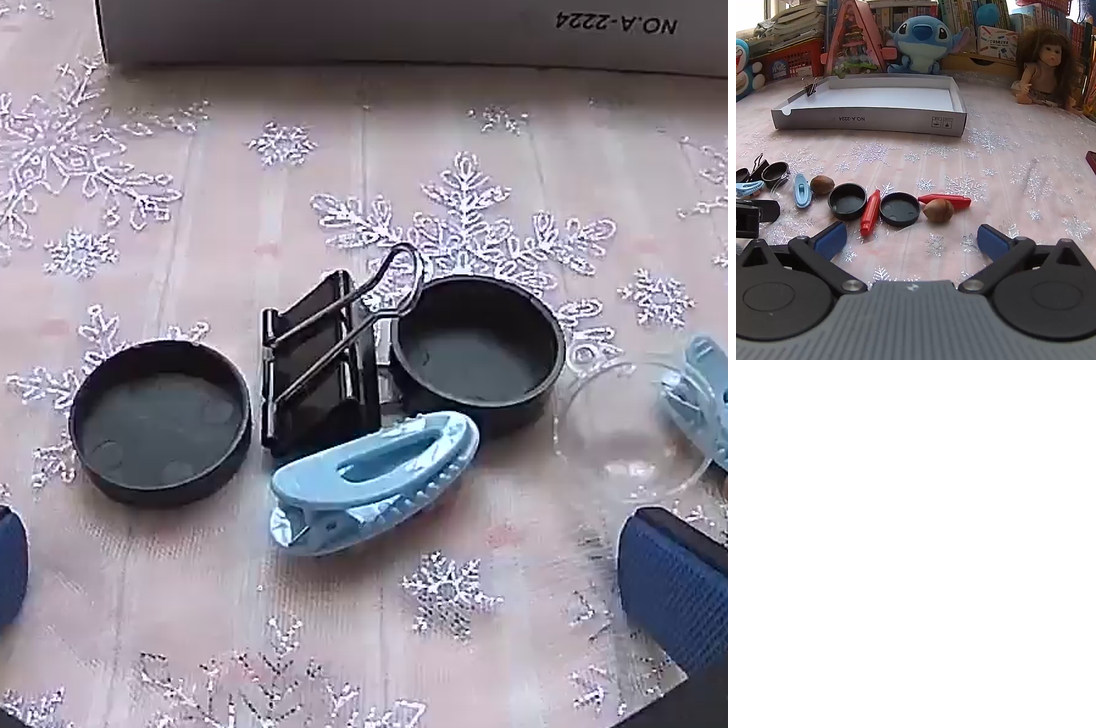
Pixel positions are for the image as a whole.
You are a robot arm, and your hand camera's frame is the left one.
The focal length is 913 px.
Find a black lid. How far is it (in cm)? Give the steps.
Position in the image: (161, 423)
Edges: (70, 423), (250, 423)
Span in the image = 250 - 70 = 180 px
Actual span ≈ 3.4 cm
Depth = focal length · actual span / span in the image = 913 · 3.4 / 180 = 17.2 cm
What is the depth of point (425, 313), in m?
0.181
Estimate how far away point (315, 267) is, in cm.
20.2
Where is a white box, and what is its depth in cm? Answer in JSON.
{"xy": [530, 27], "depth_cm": 24.8}
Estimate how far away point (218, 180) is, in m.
0.223
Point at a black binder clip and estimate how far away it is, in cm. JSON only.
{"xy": [324, 362], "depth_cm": 16.8}
